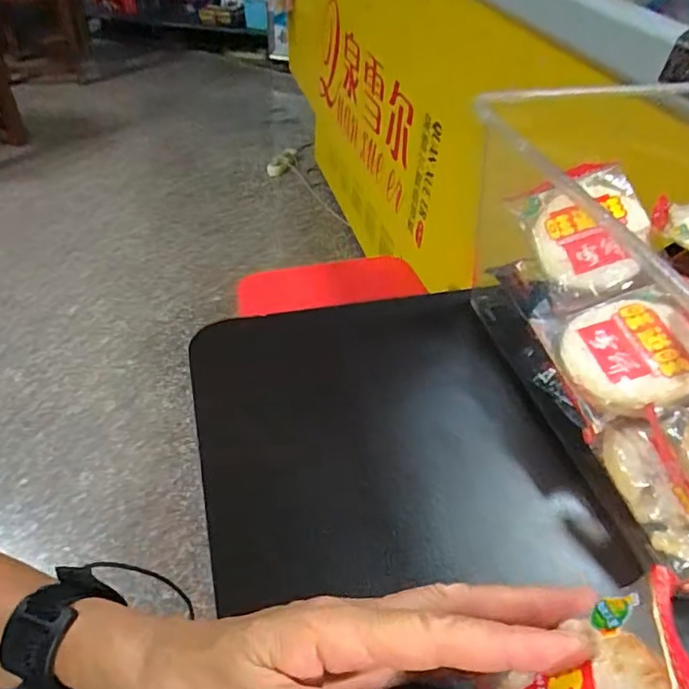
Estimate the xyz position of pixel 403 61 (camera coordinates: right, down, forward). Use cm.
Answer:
(13.7, -65.6, 132.4)

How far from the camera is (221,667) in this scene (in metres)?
0.179

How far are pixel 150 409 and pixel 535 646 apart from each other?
123.7 centimetres

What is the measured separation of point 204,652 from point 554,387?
0.262 m

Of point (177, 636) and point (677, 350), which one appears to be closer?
point (177, 636)

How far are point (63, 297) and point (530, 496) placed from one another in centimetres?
153.5

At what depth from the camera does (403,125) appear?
1182 millimetres

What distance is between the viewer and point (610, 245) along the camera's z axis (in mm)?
375

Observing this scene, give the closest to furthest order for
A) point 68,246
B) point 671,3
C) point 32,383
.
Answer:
point 32,383 < point 68,246 < point 671,3

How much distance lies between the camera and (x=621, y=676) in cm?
15.0

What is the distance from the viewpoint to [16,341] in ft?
4.531

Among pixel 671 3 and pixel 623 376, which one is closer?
pixel 623 376

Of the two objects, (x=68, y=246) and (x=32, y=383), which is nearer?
(x=32, y=383)

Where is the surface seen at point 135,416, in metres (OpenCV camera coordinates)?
(-0.501, 0.175, 1.261)

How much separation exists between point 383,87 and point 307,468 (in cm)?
123.9

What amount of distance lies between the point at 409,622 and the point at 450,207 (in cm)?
101.5

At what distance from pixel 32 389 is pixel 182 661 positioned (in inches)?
50.97

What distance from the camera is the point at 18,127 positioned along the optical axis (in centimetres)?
206.0

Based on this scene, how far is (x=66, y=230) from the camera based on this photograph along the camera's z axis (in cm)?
181.7

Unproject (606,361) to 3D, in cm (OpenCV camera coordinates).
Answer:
(15.3, 1.1, 31.8)

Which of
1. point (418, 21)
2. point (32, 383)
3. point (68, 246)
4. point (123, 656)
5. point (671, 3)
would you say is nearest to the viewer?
point (123, 656)

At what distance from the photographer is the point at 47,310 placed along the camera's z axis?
147.4 cm

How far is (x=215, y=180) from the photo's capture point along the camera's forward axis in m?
2.152
